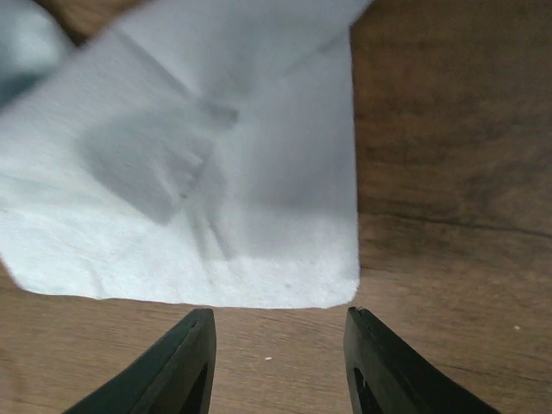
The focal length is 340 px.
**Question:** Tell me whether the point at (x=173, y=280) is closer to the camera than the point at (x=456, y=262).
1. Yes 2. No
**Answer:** 2. No

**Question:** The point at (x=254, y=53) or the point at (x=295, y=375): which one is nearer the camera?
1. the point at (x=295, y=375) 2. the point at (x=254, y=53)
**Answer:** 2. the point at (x=254, y=53)

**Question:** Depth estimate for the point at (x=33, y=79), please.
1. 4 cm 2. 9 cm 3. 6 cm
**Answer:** 2. 9 cm

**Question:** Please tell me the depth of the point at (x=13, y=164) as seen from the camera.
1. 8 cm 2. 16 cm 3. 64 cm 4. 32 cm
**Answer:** 1. 8 cm

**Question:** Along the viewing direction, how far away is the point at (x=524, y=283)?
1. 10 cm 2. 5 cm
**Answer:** 1. 10 cm

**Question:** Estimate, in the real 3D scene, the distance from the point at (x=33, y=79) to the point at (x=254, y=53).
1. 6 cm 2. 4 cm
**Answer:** 1. 6 cm

